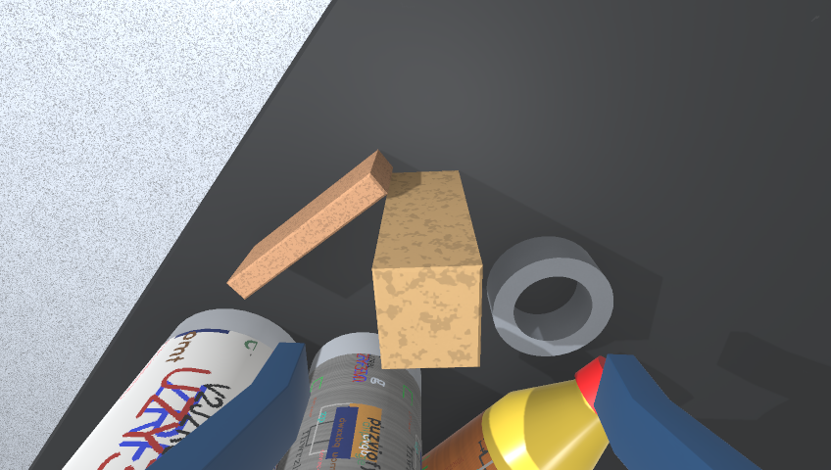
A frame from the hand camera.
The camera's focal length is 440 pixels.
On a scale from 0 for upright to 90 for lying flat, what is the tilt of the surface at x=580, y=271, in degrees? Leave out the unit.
90
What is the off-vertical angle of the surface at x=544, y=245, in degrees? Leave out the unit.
0
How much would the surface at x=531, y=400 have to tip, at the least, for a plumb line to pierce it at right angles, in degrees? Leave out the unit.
83
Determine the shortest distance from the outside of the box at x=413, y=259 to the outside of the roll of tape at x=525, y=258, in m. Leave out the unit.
0.020
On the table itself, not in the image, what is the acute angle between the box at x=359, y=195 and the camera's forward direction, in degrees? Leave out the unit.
51
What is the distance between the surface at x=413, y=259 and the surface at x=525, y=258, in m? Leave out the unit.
0.081
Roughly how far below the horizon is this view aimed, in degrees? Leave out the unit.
64
